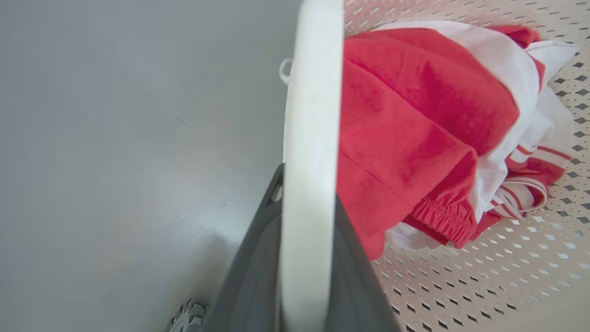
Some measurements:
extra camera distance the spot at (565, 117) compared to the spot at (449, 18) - 27mm
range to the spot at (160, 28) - 214mm
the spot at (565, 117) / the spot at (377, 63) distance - 195mm
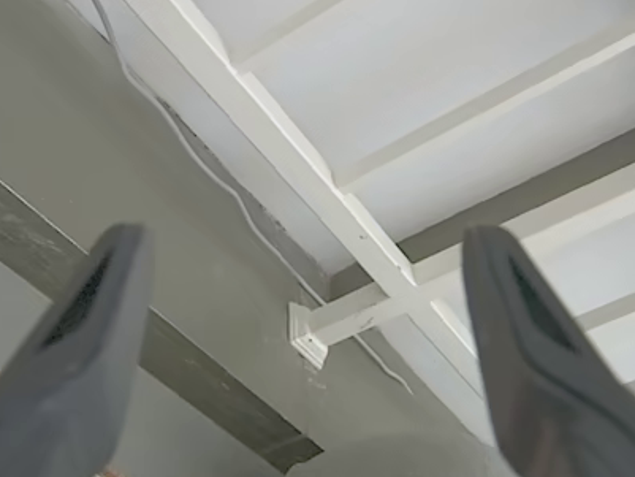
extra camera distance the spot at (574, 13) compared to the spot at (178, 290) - 167mm
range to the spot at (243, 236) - 1058mm
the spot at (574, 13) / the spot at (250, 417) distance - 669mm
